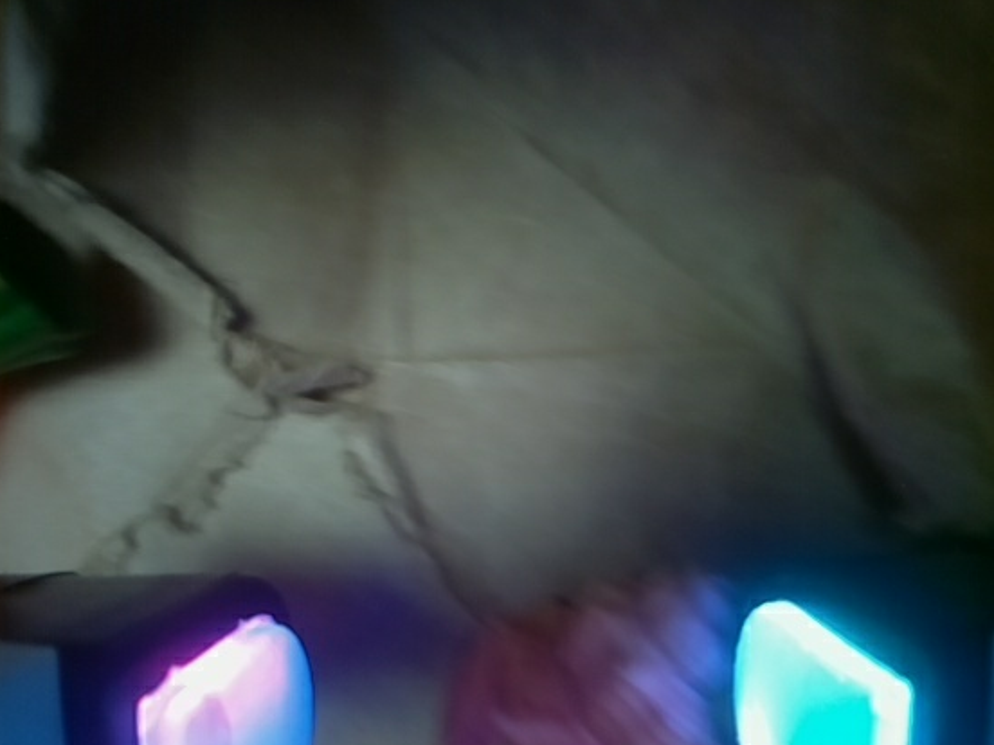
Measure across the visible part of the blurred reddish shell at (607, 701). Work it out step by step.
Real size ≈ 3.8 cm
Opposite edges: (449, 701), (713, 701)
Apparent size = 713 - 449 = 264 px
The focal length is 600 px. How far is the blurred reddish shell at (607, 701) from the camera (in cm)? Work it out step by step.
Distance from the camera = focal length * real size / apparent size = 600 * 3.8 / 264 = 8.6 cm
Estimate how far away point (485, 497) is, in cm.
8.6
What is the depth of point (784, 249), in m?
0.089
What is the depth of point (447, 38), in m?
0.088
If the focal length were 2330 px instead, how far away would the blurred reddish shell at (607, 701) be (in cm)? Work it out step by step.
Distance from the camera = focal length * real size / apparent size = 2330 * 3.8 / 264 = 33.5 cm
